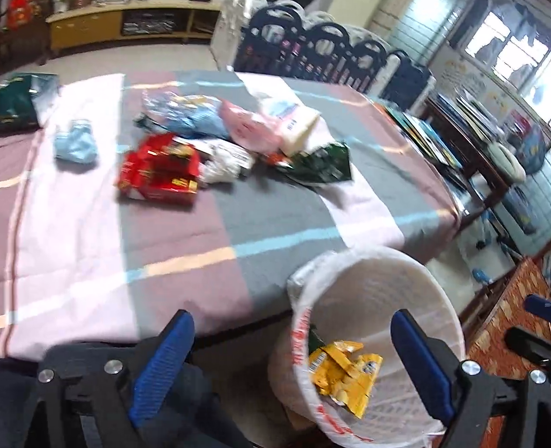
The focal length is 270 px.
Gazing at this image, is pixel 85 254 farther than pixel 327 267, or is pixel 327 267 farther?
pixel 327 267

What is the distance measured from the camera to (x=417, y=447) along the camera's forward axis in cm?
19.4

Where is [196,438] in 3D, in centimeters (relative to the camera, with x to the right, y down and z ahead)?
(-6.1, 15.3, 14.1)

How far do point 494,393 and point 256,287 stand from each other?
24.8 cm

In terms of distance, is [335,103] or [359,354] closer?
[359,354]

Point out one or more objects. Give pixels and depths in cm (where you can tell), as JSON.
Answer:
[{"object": "red pack", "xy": [159, 173], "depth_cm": 29.9}, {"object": "dark green bag", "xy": [15, 105]}, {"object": "white bin", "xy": [390, 260], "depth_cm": 34.8}, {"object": "green wrapper", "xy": [324, 165], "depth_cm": 38.5}, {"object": "yellow snack bag", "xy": [341, 370], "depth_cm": 37.6}, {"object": "pink bag", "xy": [246, 126], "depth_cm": 36.5}]

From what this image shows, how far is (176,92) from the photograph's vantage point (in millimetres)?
462

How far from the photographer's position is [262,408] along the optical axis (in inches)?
22.92

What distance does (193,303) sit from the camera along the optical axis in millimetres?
246

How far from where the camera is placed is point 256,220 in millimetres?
335

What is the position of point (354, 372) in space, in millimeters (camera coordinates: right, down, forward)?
(121, 231, 356)

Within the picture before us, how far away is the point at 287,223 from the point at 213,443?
26.7cm

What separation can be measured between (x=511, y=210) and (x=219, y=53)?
90.55 inches

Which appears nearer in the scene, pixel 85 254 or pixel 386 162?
pixel 85 254

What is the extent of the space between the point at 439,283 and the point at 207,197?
118.6 centimetres

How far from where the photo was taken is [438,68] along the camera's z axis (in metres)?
2.879

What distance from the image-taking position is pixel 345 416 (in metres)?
0.359

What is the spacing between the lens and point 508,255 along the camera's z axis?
1.570 meters
